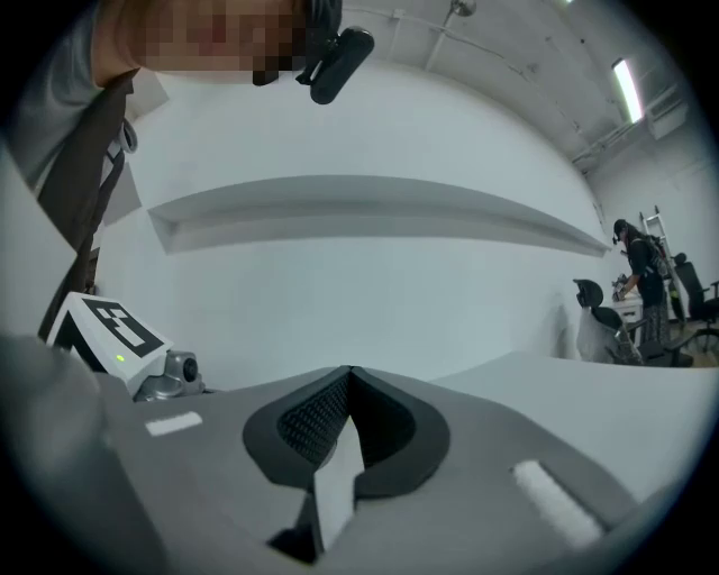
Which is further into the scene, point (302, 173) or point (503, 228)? I think point (503, 228).
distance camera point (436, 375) Maybe 59.1 cm.
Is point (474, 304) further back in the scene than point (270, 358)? Yes.
